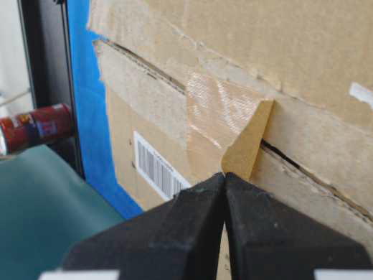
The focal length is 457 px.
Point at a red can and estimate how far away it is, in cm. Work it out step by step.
Pixel: (32, 127)
Edges: (30, 111), (38, 144)
Apparent size = sqrt((38 - 30)**2 + (144 - 111)**2) = 34 px
Actual size ~ 4.4 cm
Depth = focal length * actual size / apparent size = 457 * 4.4 / 34 = 59.1 cm
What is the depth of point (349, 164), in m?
0.131
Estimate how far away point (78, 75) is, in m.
0.527
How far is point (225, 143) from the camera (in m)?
0.174
